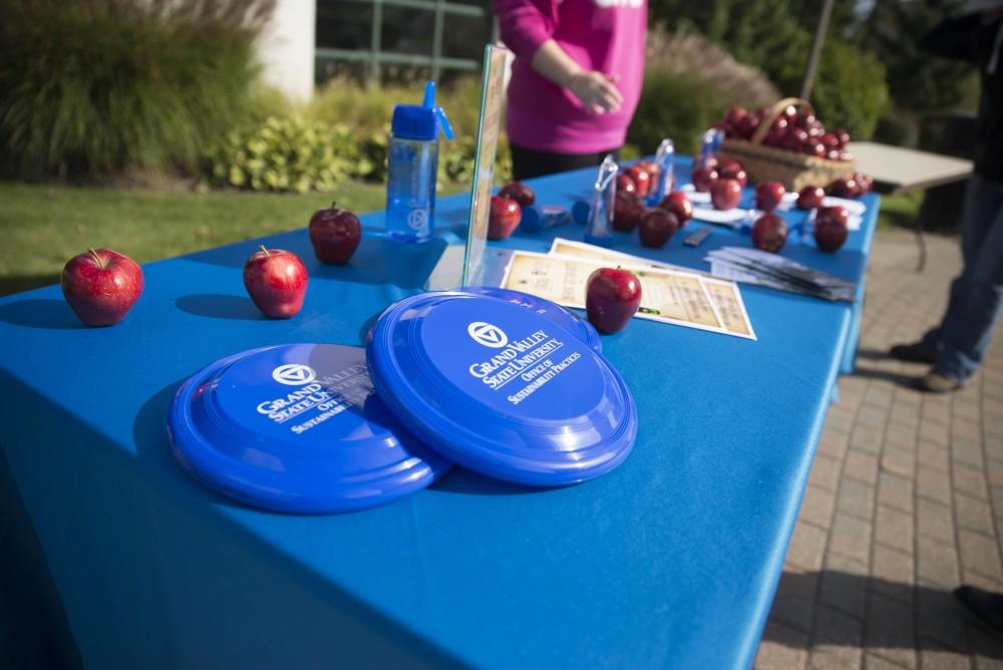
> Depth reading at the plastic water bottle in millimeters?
roughly 1125 mm
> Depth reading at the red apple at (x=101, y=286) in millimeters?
roughly 845 mm
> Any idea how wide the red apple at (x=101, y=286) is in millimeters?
roughly 77 mm
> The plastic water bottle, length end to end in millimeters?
roughly 214 mm
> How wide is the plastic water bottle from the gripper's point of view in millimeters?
roughly 65 mm
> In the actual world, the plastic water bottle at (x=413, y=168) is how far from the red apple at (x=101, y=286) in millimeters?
roughly 433 mm
